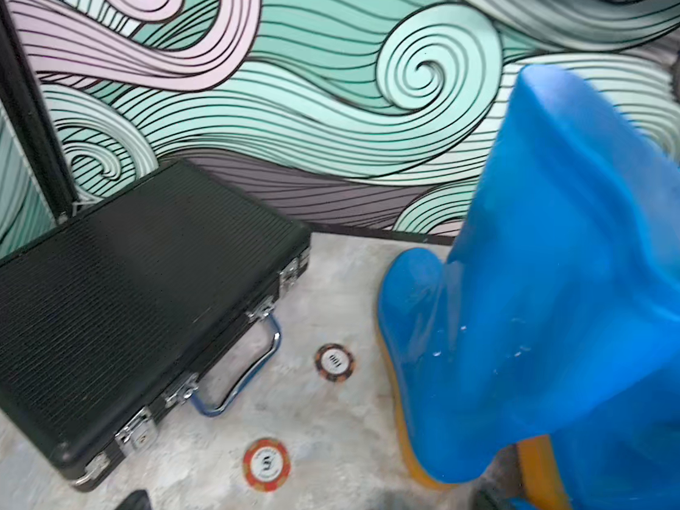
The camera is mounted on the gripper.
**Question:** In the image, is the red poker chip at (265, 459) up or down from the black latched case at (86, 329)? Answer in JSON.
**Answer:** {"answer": "down"}

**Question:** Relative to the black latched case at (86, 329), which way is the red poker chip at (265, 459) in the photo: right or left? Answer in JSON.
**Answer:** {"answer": "right"}

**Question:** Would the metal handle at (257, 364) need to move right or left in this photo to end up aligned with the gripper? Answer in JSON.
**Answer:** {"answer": "right"}

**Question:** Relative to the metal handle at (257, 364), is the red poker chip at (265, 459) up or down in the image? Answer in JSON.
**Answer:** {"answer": "down"}

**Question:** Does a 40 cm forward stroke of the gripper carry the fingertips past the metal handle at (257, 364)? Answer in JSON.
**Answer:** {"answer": true}

